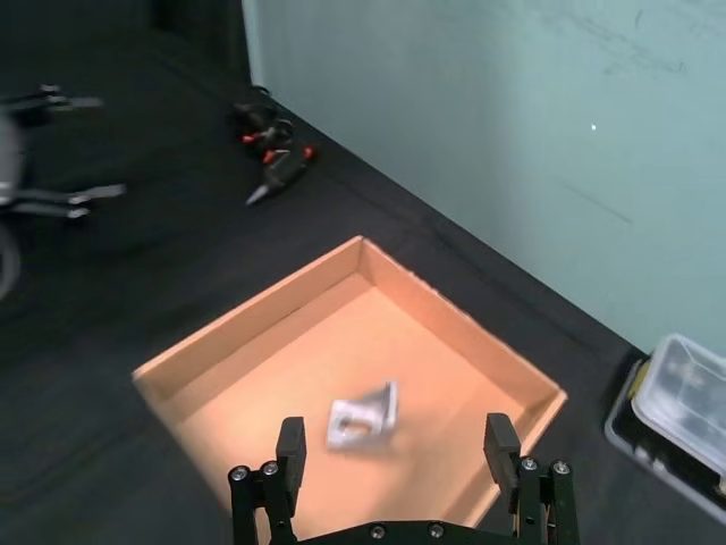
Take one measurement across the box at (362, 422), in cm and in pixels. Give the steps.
Real span ~ 20.1 cm
Edge pixels: (222, 316), (483, 513)
Span in pixels = sqrt((483 - 222)**2 + (513 - 316)**2) = 327 px
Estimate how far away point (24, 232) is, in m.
0.380
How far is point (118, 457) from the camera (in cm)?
27.3
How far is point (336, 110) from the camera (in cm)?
92.1
